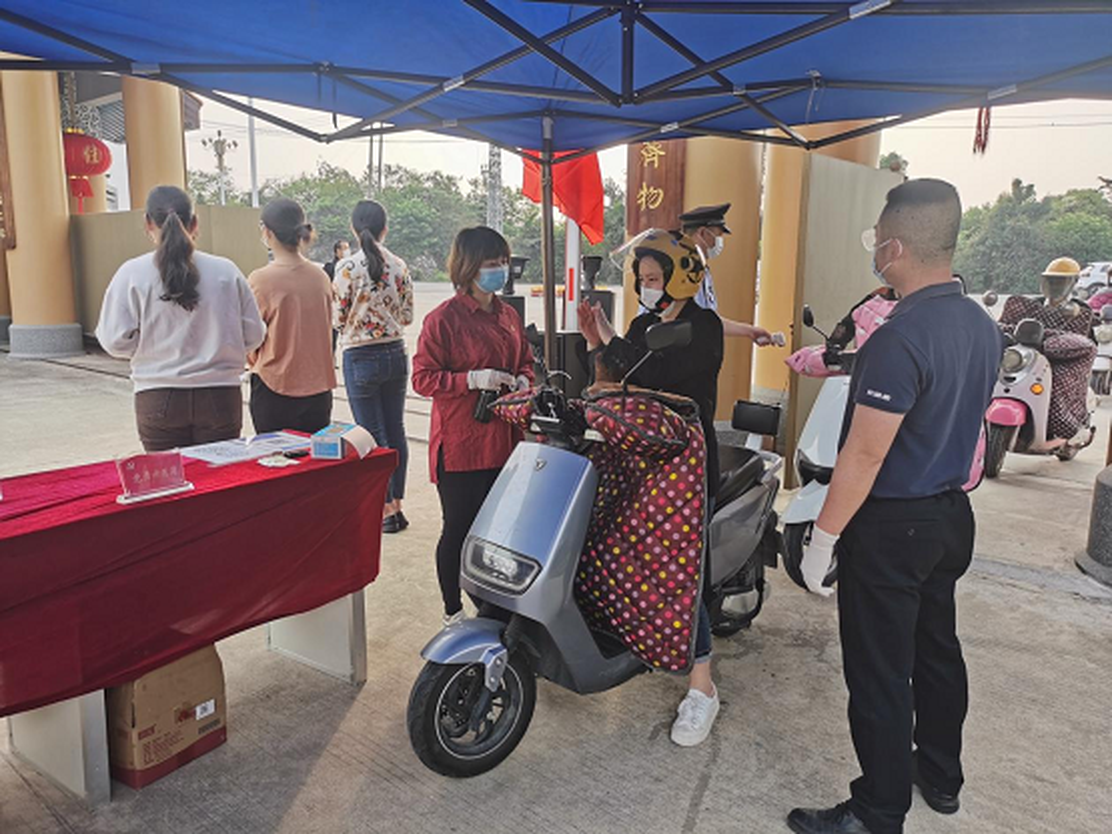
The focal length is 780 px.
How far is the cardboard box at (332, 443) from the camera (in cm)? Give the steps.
Edges: (311, 457), (354, 425)
True size ≈ 16.2 cm
Size in the image = √((354 - 311)² + (457 - 425)²) = 54 px
Depth = focal length × true size / size in the image = 780 × 16.2 / 54 = 234.0 cm
